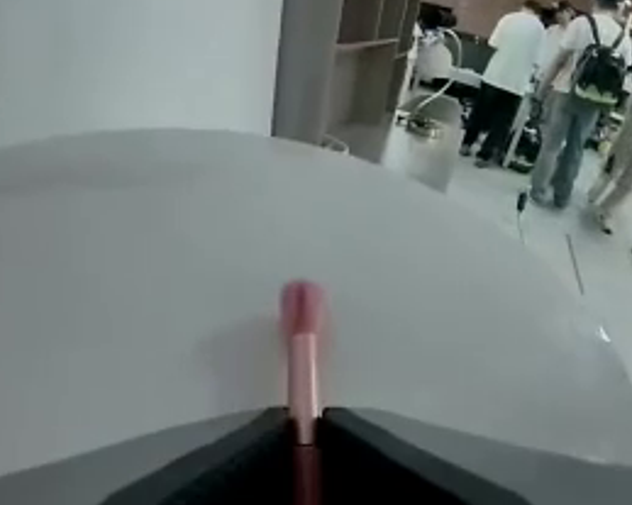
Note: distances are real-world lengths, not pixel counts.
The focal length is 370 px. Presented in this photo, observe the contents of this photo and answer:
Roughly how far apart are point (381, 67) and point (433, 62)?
0.201m

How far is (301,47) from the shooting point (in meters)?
0.732

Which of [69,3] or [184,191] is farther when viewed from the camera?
[69,3]

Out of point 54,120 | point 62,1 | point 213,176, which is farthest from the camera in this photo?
point 54,120

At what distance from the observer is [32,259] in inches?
6.02

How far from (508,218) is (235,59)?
238.4cm

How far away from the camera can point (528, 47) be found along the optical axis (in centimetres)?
247.4

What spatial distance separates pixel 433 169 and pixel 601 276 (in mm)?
1741

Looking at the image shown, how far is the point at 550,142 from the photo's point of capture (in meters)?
2.543

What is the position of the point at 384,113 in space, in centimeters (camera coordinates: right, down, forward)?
(26.2, -52.7, 133.1)

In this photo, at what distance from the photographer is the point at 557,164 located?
8.529 ft

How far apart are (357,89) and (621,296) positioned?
2.062 meters

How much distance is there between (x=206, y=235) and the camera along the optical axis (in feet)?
0.615

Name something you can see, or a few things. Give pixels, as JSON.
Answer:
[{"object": "slim pink-red makeup pencil", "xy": [298, 345]}]

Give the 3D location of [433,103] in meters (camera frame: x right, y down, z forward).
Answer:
(0.560, -0.703, 1.630)

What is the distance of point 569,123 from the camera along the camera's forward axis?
7.909ft

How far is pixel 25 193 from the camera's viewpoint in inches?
7.67

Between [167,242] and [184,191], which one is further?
[184,191]
